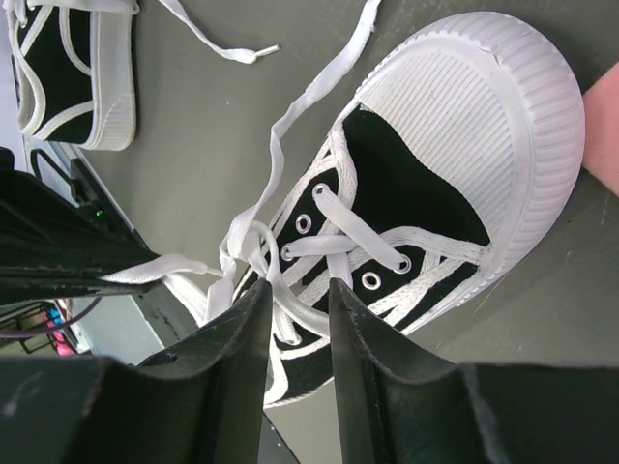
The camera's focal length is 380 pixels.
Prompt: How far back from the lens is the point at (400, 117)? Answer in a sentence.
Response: It's roughly 0.141 meters from the lens.

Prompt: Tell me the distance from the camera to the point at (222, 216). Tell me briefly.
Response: Roughly 0.315 meters from the viewpoint.

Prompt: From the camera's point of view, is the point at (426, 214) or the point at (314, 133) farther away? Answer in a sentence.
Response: It would be the point at (314, 133).

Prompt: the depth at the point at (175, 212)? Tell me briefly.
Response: Looks like 0.370 meters.

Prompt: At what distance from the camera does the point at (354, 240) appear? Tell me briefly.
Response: Approximately 0.155 meters.

